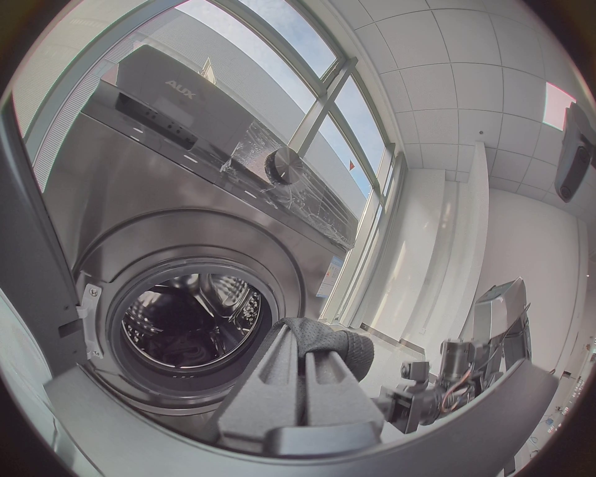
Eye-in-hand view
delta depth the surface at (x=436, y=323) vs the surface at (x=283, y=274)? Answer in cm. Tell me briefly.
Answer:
131.5 cm, approximately.
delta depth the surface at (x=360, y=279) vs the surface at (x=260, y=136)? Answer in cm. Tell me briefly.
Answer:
187.4 cm, approximately.
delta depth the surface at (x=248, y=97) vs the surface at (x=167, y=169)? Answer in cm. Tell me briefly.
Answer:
65.7 cm, approximately.
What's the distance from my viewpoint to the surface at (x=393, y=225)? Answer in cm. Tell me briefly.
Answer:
Maybe 225.4 cm.
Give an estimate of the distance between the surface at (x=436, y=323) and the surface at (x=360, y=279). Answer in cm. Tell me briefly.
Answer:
approx 129.9 cm
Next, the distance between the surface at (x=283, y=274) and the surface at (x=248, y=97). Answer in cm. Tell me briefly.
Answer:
Straight line: 114.0 cm.
